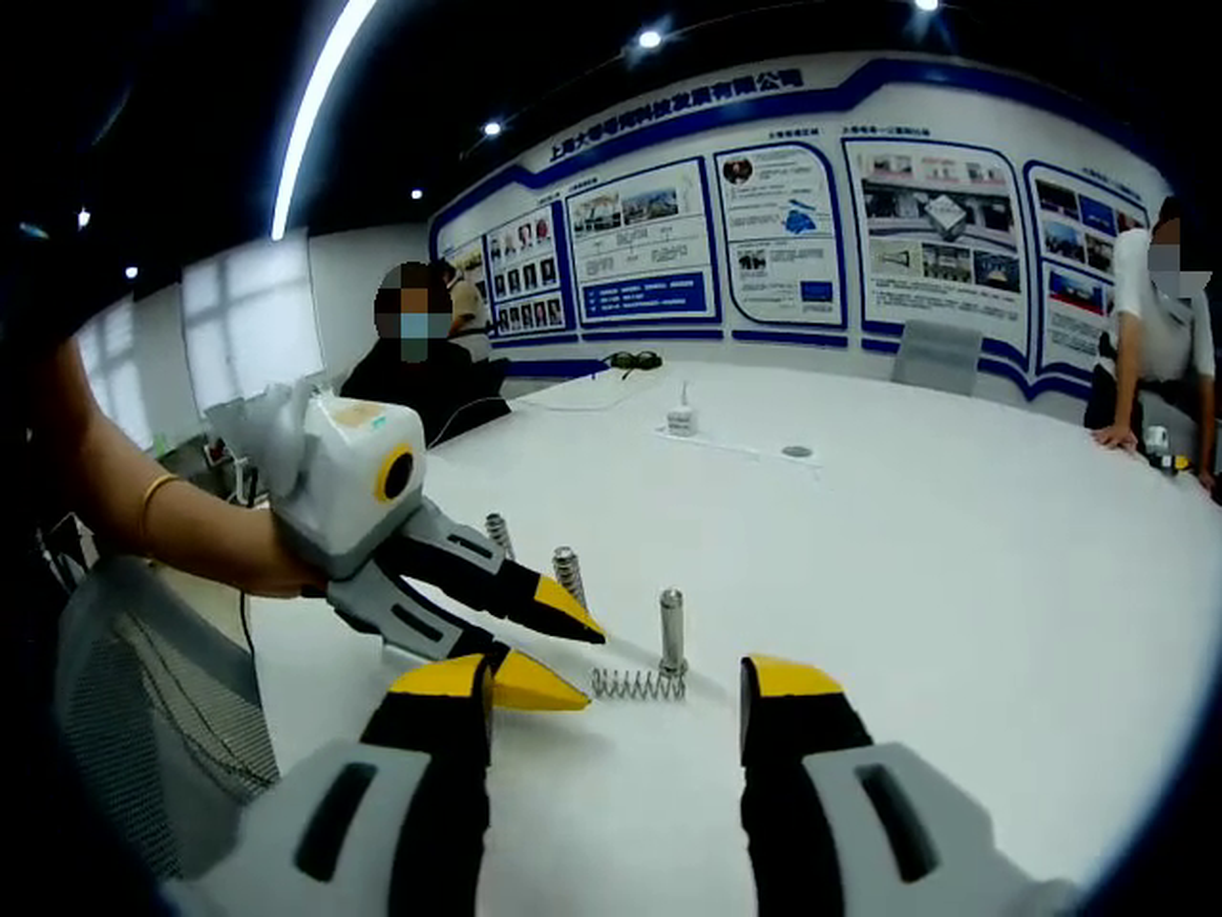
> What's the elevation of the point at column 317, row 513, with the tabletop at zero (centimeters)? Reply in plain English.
It's 14.0 centimeters up.
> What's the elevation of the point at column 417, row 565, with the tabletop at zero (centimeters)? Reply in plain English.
It's 8.0 centimeters up.
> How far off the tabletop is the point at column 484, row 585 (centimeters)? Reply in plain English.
It's 6.6 centimeters up.
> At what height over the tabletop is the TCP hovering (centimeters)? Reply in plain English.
The drop is 8.6 centimeters.
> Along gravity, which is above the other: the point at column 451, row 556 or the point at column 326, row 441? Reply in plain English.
The point at column 326, row 441 is higher.
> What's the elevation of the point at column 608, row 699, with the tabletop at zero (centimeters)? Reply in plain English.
Its height is 0.0 centimeters.
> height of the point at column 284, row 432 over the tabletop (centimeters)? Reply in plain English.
Its height is 17.4 centimeters.
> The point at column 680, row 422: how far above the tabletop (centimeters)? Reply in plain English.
Its height is 2.6 centimeters.
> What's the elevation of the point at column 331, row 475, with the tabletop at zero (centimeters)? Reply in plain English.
Its height is 15.3 centimeters.
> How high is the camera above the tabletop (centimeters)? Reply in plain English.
The camera is at 19.2 centimeters.
